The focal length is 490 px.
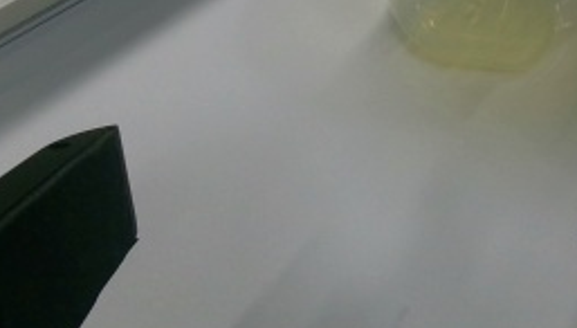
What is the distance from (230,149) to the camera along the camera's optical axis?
6.74 inches

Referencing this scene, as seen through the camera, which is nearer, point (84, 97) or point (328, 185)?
point (328, 185)

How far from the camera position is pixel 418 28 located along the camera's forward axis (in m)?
0.20

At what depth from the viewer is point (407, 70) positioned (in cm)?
18.8

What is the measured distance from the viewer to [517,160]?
15.9 centimetres

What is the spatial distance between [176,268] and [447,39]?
13.8 centimetres

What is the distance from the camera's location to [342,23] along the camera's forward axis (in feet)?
0.68

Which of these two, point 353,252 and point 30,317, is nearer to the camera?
point 30,317

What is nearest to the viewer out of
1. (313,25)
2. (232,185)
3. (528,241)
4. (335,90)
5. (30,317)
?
(30,317)

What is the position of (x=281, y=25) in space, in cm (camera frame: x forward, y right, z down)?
(20.8, -0.2, -5.9)

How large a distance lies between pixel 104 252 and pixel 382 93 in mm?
123

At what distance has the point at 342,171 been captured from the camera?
0.532 feet

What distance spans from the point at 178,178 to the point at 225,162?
1.6 centimetres

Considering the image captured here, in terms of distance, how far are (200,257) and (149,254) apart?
0.051 ft

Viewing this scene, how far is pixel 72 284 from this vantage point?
0.258ft

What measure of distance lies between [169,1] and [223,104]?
0.231 ft

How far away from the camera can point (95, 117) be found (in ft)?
0.60

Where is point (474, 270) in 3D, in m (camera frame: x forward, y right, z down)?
(0.138, 0.054, 0.031)

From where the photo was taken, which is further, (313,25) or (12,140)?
(313,25)

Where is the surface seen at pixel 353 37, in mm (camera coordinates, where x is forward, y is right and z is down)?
(201, 27, -53)

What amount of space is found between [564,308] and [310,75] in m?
0.12

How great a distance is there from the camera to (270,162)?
0.17 meters

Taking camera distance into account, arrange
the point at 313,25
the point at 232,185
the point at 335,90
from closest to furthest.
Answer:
the point at 232,185
the point at 335,90
the point at 313,25
